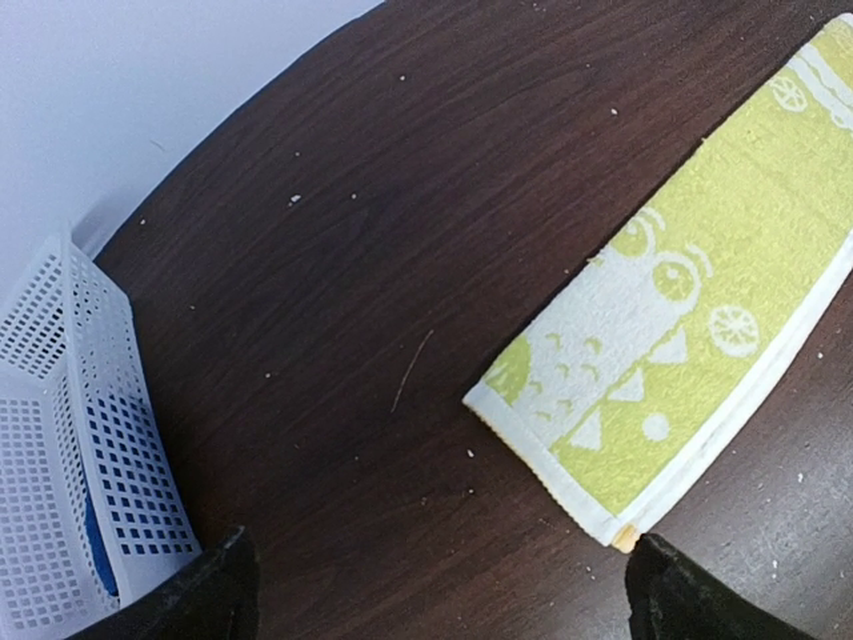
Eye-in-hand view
remaining stroke from fingertips to the towel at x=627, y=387 (metres): 0.13
the white perforated basket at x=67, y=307 observed depth (metres): 0.25
the towel L-R distance from jaws (metres; count right as positive): 0.10
the white perforated basket L-R distance from jaws (metres; positive means right): -0.27
